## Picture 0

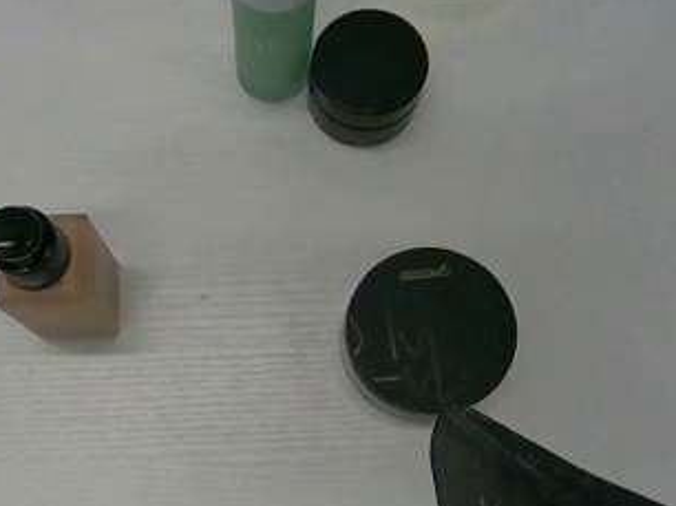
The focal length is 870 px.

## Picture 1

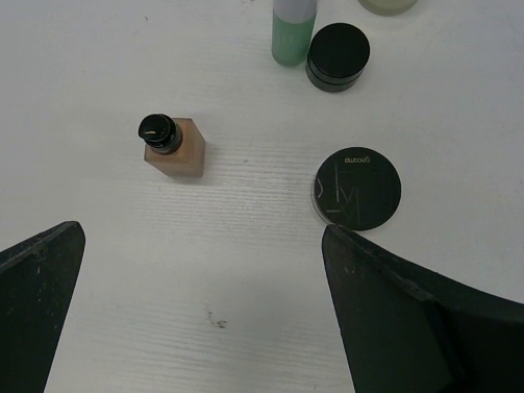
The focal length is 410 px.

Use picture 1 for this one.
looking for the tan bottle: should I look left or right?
left
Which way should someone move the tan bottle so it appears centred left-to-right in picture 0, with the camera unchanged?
right
